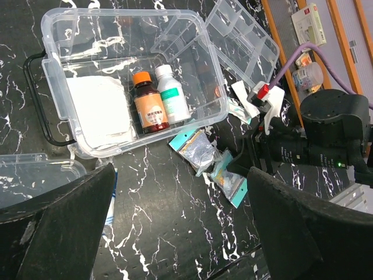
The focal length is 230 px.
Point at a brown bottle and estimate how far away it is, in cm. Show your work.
Location: (148, 105)
Edge pixels: (135, 105), (160, 97)
Size in the image = √((160 − 135)² + (105 − 97)²) = 26 px
Real size ≈ 4.2 cm
Depth = focal length × real size / size in the image = 230 × 4.2 / 26 = 37.2 cm
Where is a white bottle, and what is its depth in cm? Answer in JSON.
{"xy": [172, 96], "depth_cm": 38.4}
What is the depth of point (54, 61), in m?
0.229
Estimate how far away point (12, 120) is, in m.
0.306
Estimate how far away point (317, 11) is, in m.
0.616
